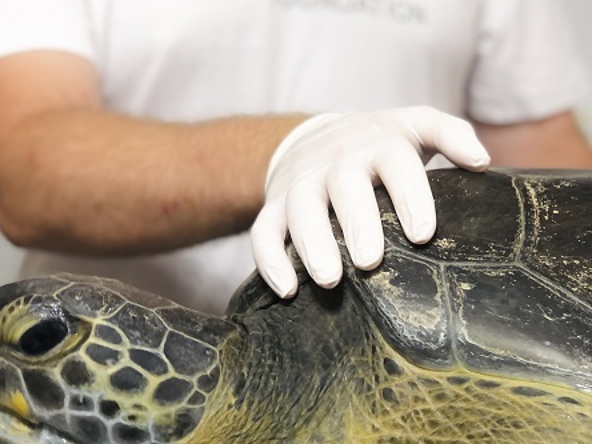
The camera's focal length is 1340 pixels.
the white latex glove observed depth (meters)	0.85
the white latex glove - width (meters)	0.10
